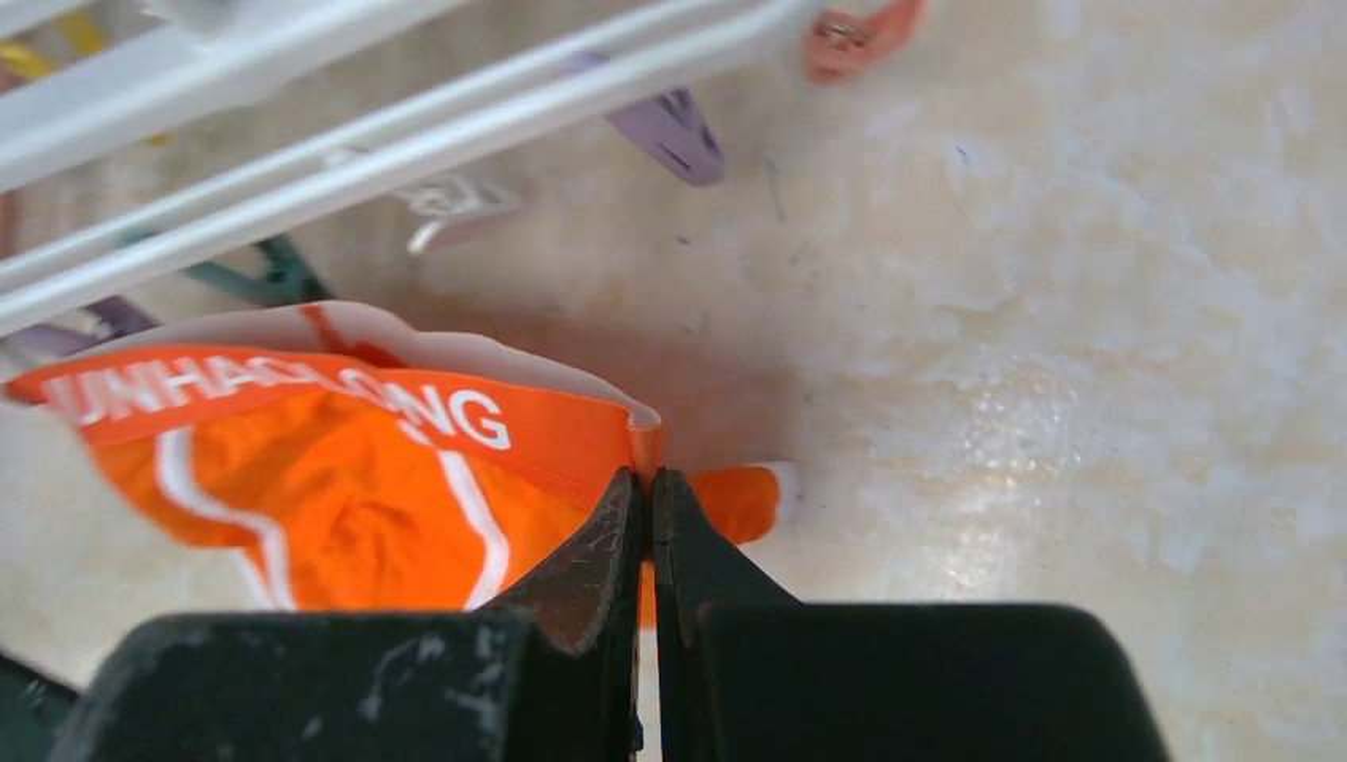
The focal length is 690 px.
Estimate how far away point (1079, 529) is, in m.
0.235
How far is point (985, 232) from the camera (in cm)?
23.6
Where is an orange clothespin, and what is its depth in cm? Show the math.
Position in the image: (849, 40)
Opposite edges: (804, 51), (913, 34)
Apparent span = √((913 - 804)² + (51 - 34)²) = 110 px
Real span ≈ 3.7 cm
Distance from the camera = focal length · real span / apparent span = 690 · 3.7 / 110 = 23.2 cm
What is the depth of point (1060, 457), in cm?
23.5
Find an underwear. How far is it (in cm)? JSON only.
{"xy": [377, 453], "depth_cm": 27.8}
